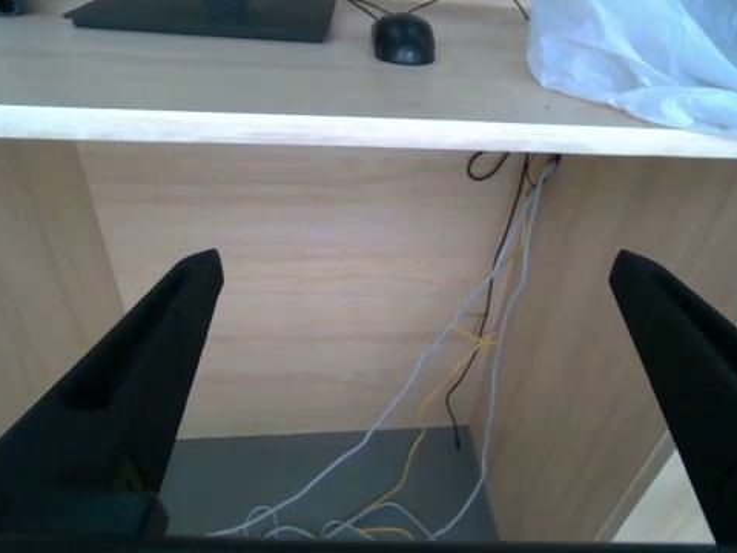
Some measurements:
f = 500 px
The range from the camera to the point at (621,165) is 62.6 cm.
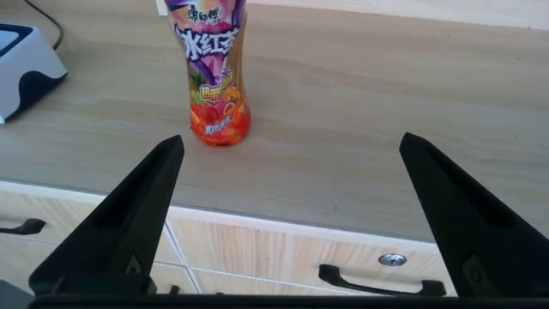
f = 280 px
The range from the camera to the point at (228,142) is 30.1 cm.
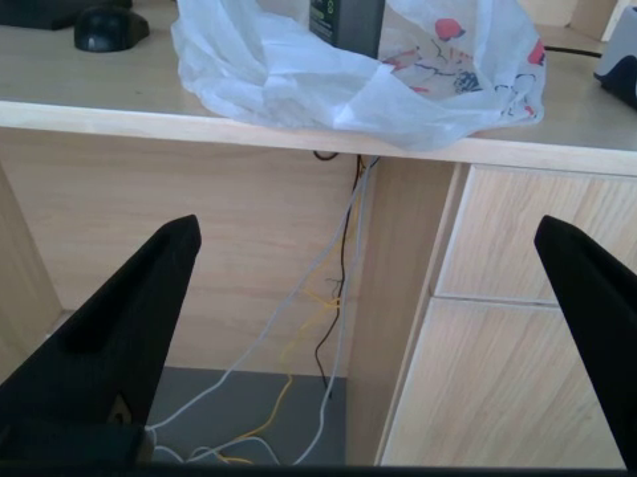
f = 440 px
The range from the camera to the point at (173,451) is 104.3 cm.
